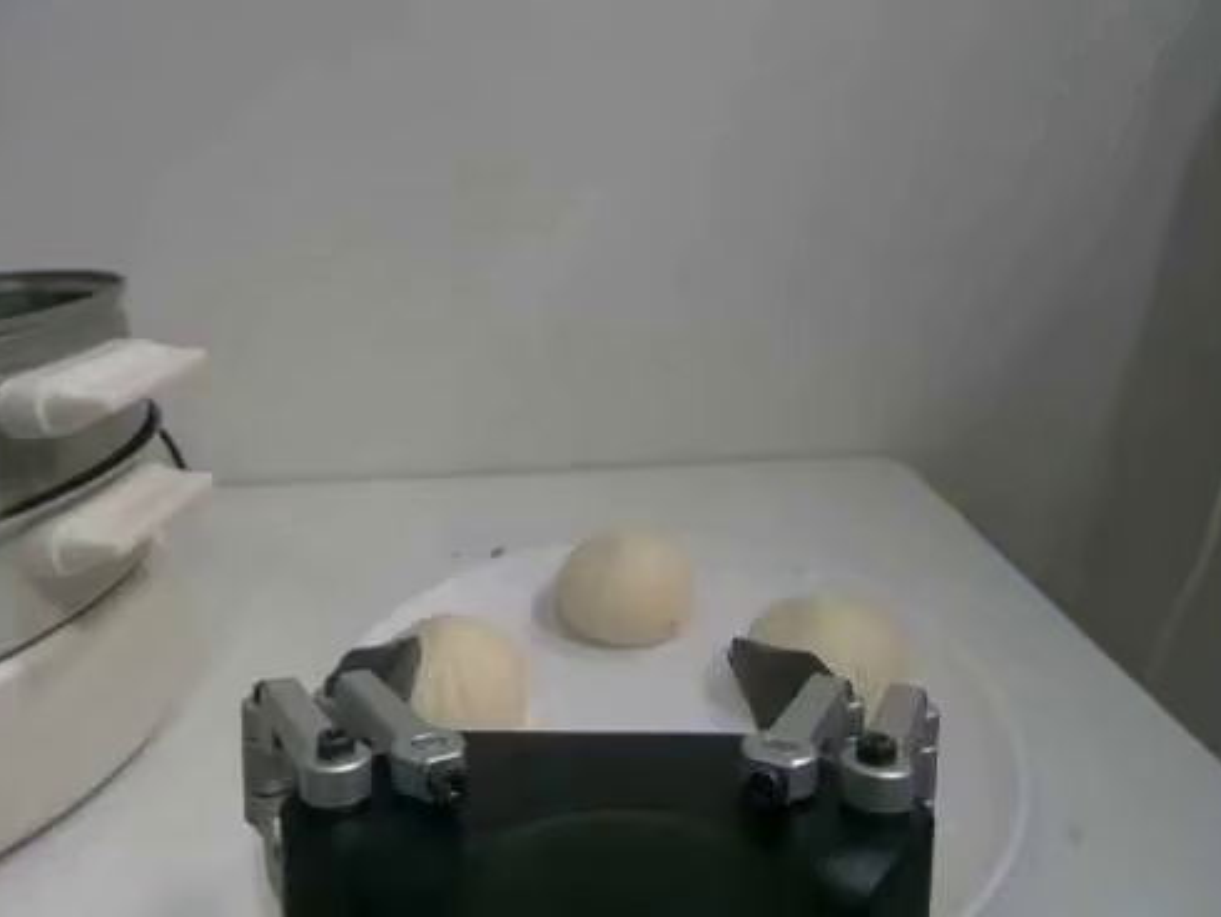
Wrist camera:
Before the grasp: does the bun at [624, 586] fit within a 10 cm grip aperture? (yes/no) yes
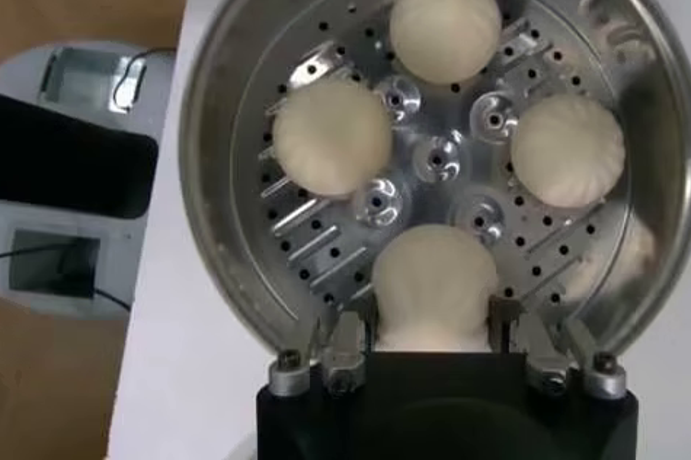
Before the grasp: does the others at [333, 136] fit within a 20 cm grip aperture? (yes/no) yes
